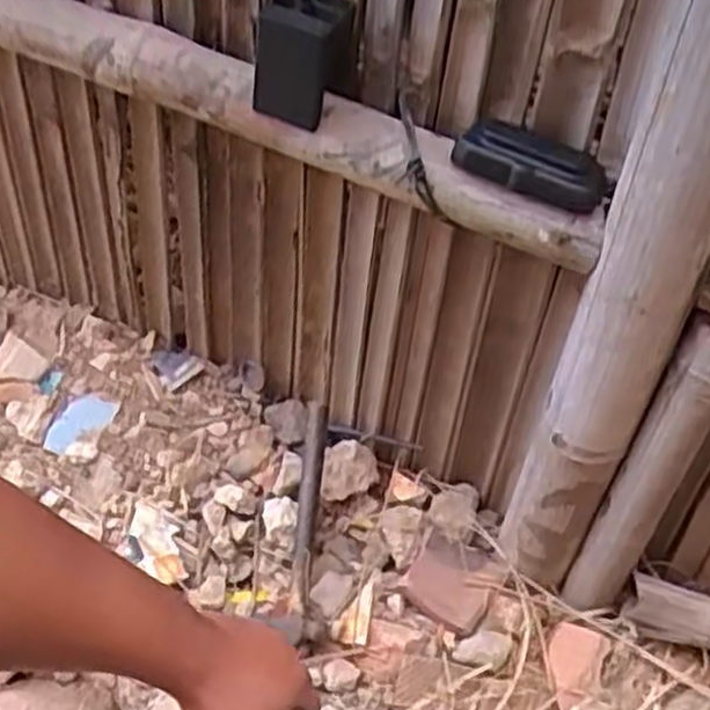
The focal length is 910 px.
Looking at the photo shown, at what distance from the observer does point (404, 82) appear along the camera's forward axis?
0.743 meters

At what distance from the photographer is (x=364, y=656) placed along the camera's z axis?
2.825ft

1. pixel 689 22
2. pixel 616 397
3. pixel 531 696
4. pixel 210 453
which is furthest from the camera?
pixel 210 453

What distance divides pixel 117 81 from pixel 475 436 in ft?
1.571

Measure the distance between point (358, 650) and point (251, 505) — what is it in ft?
0.612

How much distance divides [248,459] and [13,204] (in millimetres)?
405

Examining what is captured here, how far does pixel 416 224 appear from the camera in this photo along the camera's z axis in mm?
802

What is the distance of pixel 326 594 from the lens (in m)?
0.891

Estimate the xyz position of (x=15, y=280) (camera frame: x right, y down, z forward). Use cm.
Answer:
(-42.3, -9.2, 113.7)

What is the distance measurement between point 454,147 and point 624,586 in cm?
47.9

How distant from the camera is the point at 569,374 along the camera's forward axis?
2.470 ft

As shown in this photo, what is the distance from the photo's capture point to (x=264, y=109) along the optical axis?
2.437 feet

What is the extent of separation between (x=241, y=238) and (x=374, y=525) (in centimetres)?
32.9

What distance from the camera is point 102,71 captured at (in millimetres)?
780

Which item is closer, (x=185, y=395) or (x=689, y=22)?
(x=689, y=22)

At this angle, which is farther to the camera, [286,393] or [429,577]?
[286,393]

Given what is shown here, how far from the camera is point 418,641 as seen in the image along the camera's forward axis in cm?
87.5

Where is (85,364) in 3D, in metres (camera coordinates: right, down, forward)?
(-0.309, 0.011, 1.044)

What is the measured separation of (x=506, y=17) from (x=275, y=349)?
0.450 m

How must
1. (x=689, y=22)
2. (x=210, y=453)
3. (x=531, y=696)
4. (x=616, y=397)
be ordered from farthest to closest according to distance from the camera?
1. (x=210, y=453)
2. (x=531, y=696)
3. (x=616, y=397)
4. (x=689, y=22)

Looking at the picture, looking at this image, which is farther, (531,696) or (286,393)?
(286,393)

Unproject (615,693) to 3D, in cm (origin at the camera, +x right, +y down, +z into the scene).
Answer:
(24.2, 31.4, 84.3)

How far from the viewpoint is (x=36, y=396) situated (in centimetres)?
100.6
